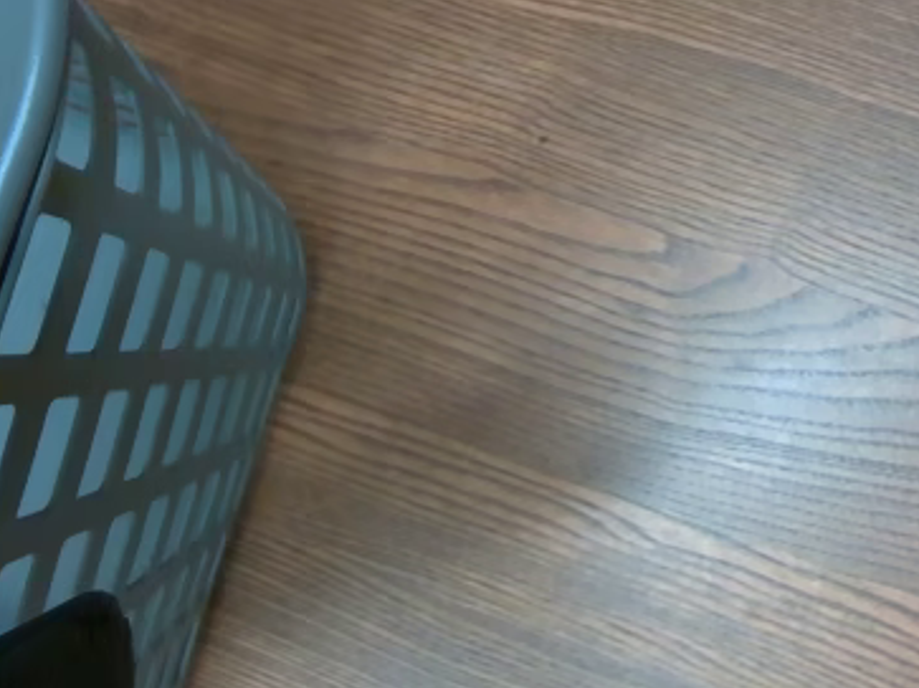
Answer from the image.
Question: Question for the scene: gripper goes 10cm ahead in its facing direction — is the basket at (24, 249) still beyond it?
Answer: no

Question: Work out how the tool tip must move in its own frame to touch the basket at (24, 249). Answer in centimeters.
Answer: left: 8.9, up: 2.7, forward: 6.1

